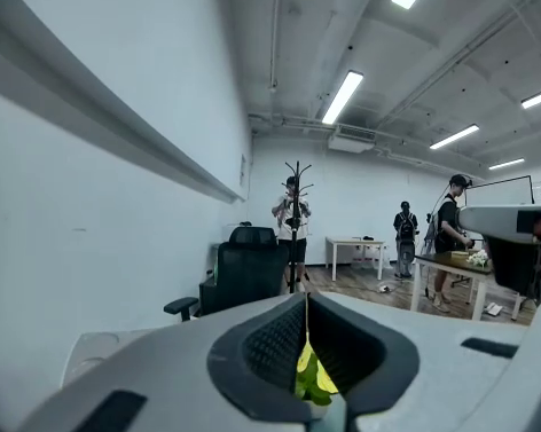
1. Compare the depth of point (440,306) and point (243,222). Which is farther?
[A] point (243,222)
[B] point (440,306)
A
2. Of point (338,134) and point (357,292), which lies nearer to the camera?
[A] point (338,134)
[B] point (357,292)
B
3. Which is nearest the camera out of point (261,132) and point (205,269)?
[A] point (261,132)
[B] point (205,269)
B
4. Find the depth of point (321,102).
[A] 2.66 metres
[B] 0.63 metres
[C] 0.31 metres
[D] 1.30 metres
A
